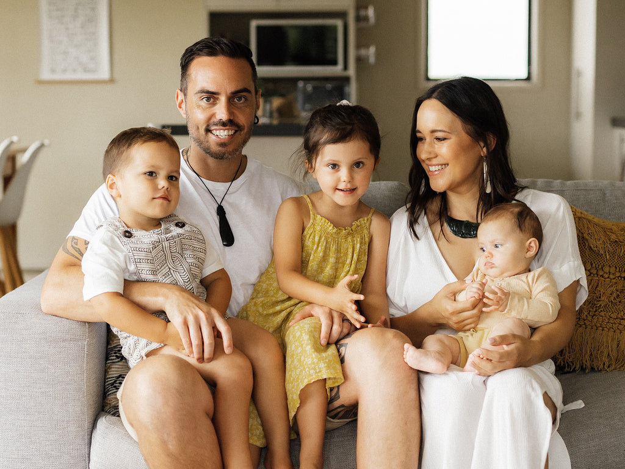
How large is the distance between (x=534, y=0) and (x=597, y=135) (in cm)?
135

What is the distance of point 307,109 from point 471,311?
3.50 metres

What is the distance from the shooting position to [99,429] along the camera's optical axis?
1.38 meters

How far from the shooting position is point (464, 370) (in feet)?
4.40

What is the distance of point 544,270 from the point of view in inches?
59.2

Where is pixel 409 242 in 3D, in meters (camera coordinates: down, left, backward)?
(0.02, -0.28, -1.67)

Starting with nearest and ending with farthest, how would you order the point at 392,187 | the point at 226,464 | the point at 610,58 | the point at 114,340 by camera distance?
the point at 226,464
the point at 114,340
the point at 392,187
the point at 610,58

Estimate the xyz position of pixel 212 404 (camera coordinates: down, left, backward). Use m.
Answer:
(0.38, 0.22, -1.30)

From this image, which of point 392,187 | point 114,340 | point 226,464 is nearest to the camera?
point 226,464

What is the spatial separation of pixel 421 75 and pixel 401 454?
4.29 metres

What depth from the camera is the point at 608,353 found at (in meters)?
1.67

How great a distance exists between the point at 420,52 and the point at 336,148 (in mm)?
3767

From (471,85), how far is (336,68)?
3.02 m

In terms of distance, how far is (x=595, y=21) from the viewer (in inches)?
173

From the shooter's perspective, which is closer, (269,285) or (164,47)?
(269,285)

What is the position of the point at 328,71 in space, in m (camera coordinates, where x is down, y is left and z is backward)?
(-1.24, -0.12, -4.50)

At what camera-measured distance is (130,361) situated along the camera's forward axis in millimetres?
1439

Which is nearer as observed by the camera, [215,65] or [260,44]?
[215,65]

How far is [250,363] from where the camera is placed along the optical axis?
138 cm

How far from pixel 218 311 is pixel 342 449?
44cm

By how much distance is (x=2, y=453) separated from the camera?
137cm

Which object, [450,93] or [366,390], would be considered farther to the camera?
[450,93]

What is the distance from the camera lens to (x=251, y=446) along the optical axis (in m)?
1.38
